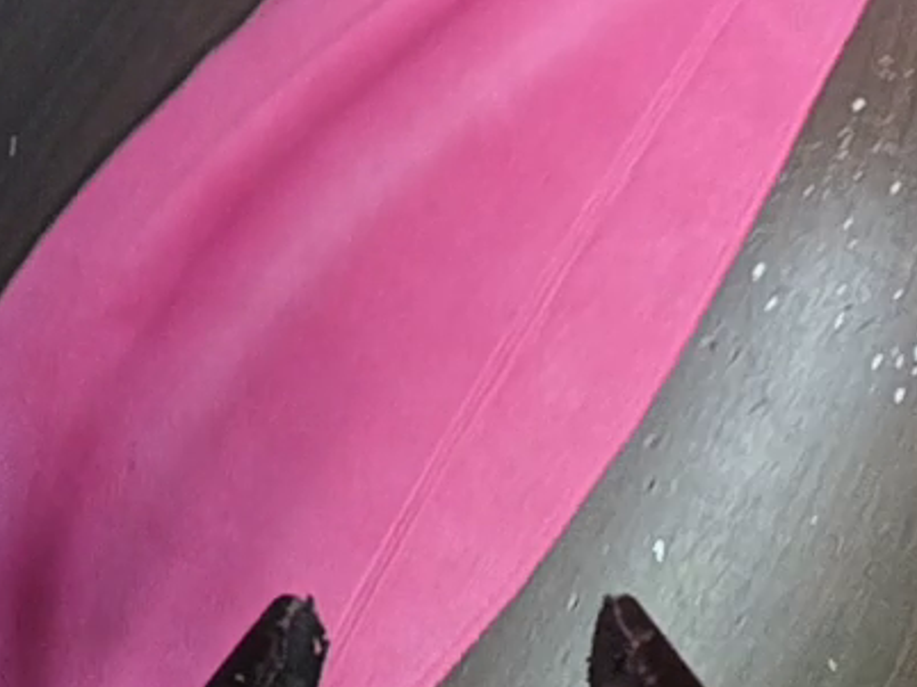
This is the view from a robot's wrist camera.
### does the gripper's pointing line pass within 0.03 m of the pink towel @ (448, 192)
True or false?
True.

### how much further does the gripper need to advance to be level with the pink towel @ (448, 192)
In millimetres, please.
128

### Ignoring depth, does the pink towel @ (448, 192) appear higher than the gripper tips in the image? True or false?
True.

